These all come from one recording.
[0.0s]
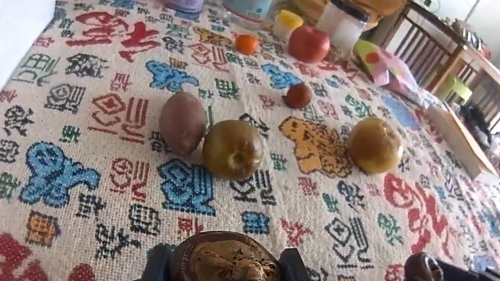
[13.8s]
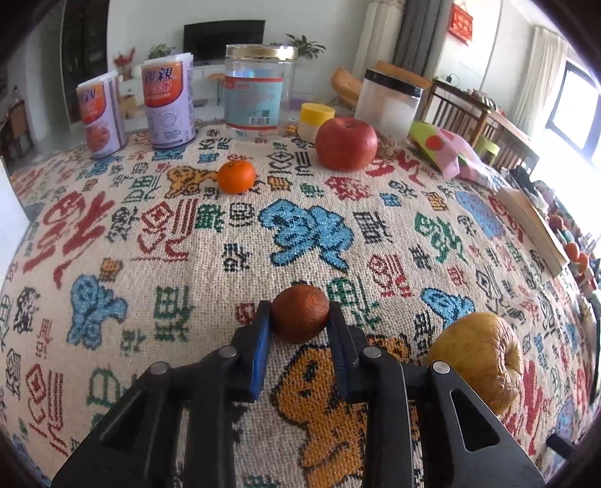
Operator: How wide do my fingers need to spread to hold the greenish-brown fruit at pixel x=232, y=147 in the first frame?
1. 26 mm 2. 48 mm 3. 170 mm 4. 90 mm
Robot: 2. 48 mm
